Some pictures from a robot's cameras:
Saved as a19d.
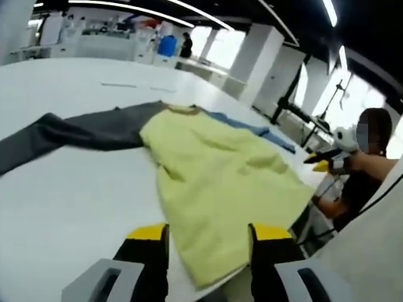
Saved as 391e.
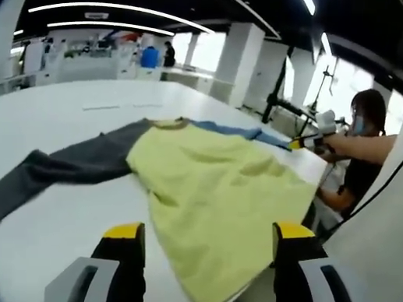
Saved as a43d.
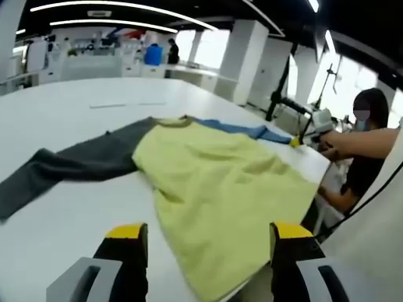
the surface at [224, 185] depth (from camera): 0.3 m
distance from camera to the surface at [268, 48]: 4.1 m
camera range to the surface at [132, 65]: 2.0 m
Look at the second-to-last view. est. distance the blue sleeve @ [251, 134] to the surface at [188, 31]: 6.7 m
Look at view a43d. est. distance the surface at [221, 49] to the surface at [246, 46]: 1.4 m
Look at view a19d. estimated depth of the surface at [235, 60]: 4.1 m
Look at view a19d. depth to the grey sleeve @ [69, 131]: 0.2 m
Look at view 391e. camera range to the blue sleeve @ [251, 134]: 0.5 m
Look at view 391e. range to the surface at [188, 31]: 5.2 m
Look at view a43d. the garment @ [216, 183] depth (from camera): 0.3 m
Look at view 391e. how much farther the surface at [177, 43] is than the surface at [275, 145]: 5.1 m
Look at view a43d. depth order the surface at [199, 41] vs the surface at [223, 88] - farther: the surface at [199, 41]
